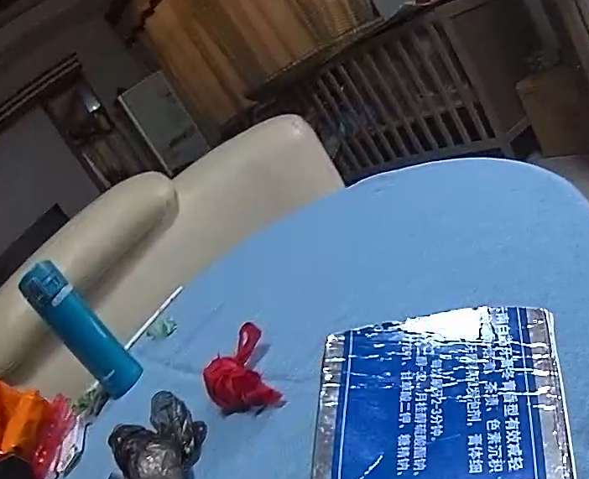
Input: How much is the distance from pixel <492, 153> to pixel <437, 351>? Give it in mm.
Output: 2240mm
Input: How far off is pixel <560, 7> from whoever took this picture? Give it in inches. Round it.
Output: 53in
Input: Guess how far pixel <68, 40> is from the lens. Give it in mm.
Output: 4642mm
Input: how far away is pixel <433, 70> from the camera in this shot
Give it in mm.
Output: 2110mm
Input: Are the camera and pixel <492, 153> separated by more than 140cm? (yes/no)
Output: yes
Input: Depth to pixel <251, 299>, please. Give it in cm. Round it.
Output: 67cm
